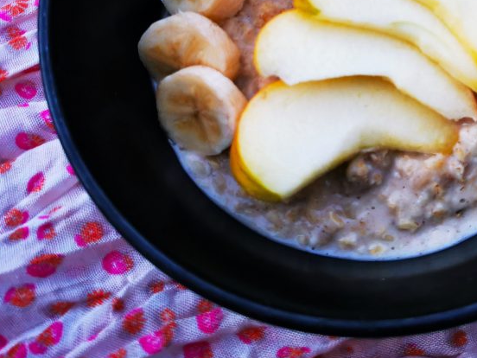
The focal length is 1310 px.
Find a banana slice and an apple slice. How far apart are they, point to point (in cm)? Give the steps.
Banana slice: pixel (187, 46), depth: about 34.3 cm
Apple slice: pixel (327, 131), depth: about 32.8 cm
Difference across the image: about 4.3 cm
Depth difference = 34.3 - 32.8 = 1.5 cm
Distance = sqrt(difference across the image^2 + depth difference^2) = sqrt(4.3^2 + 1.5^2) = 4.6 cm
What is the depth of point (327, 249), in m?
0.344
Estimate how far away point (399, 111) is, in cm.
33.1
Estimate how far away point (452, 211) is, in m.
0.341
